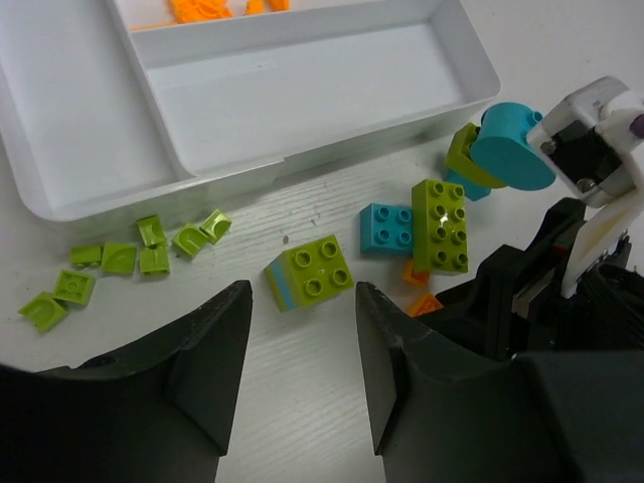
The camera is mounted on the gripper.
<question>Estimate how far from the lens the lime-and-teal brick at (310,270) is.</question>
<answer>~21.1 centimetres</answer>
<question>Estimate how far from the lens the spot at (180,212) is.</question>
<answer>~25.1 centimetres</answer>
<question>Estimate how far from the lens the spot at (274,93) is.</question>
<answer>~28.8 centimetres</answer>
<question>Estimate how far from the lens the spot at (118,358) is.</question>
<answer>~7.7 centimetres</answer>
